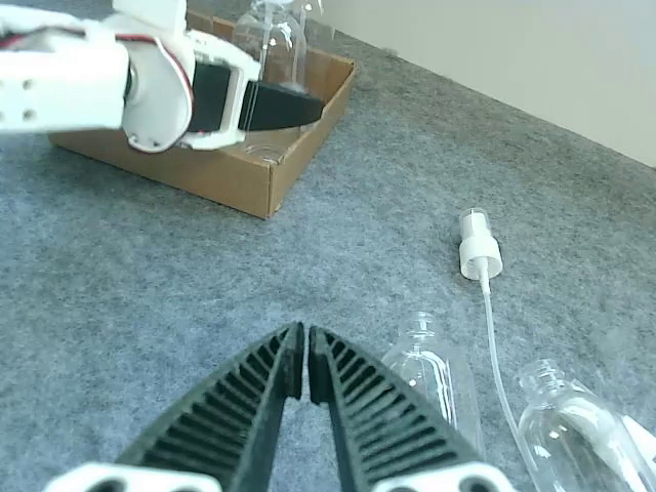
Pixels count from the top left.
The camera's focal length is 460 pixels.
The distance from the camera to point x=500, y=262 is 0.259 meters.
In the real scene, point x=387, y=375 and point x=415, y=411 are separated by 0.012 meters, point to point.
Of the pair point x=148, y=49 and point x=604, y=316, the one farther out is point x=604, y=316.
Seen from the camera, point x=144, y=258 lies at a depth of 0.243 meters.
